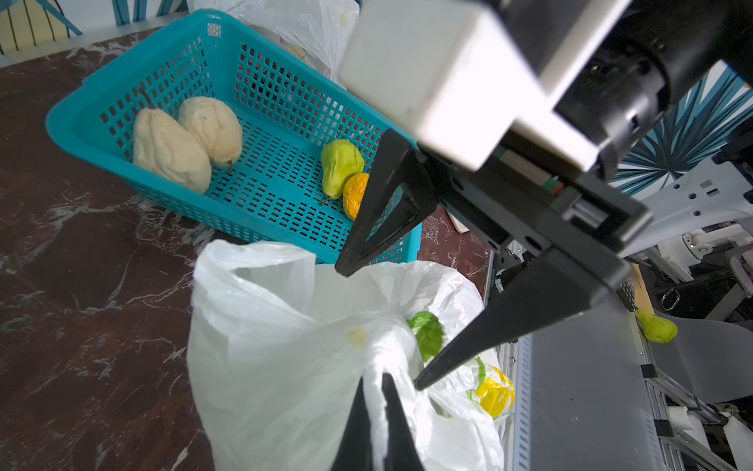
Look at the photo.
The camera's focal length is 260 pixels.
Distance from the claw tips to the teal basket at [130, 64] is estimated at 14 in.
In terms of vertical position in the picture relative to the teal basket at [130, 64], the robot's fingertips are further down.
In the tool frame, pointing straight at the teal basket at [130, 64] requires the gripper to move up.
